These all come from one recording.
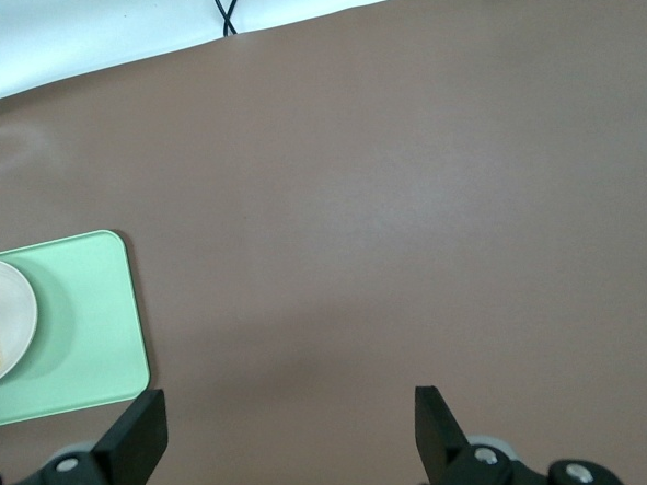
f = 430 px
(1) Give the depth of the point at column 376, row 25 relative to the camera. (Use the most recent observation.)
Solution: The point at column 376, row 25 sits about 64.3 cm away.
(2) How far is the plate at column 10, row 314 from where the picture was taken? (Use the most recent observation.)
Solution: About 66.2 cm from the camera.
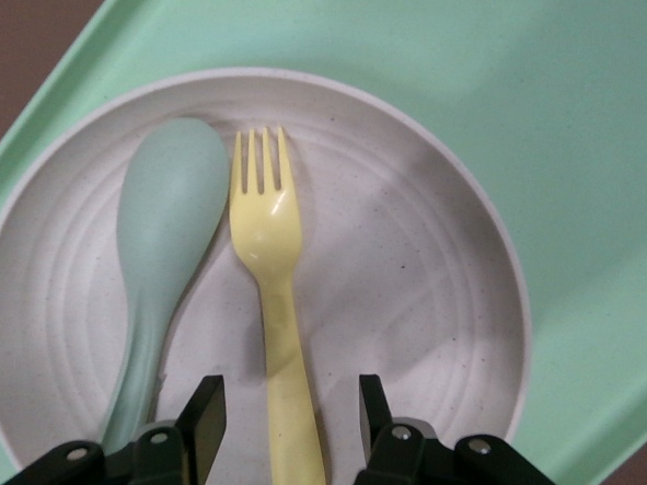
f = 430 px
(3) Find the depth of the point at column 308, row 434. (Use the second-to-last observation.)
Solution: Approximately 64.3 cm.
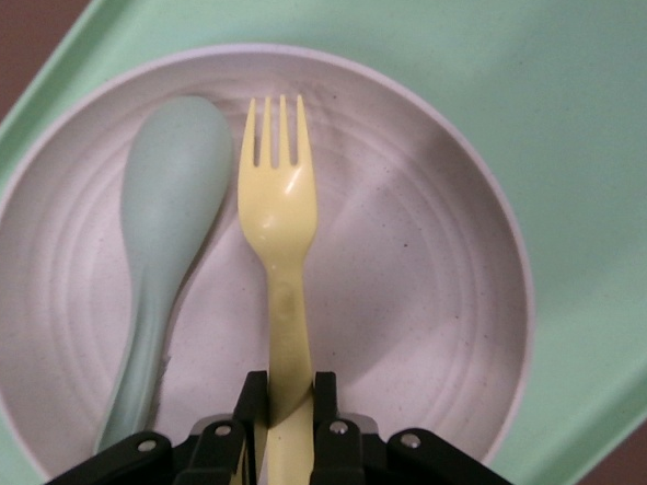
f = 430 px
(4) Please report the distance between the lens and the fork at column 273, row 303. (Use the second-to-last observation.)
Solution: About 15.8 cm from the camera.
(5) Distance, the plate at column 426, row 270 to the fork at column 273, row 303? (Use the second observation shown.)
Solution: About 6.2 cm.
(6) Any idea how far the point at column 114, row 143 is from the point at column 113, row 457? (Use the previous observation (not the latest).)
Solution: Around 10.0 cm, point to point.
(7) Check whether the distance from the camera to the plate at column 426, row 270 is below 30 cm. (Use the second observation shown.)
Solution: yes
